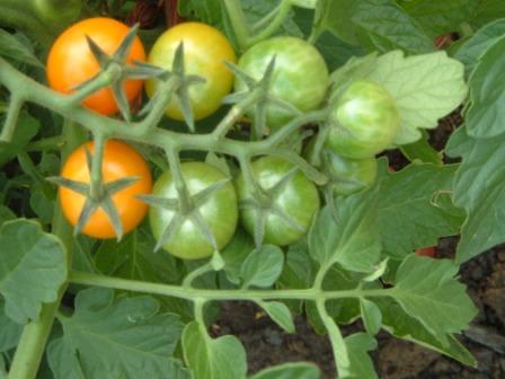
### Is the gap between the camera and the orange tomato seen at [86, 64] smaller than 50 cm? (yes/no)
Yes

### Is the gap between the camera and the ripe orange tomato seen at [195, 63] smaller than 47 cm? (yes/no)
Yes

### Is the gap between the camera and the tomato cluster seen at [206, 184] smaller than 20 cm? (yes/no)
No

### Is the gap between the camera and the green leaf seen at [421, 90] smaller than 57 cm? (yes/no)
Yes

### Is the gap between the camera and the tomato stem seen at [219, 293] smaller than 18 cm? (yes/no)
No

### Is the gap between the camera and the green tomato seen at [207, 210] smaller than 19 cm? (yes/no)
No

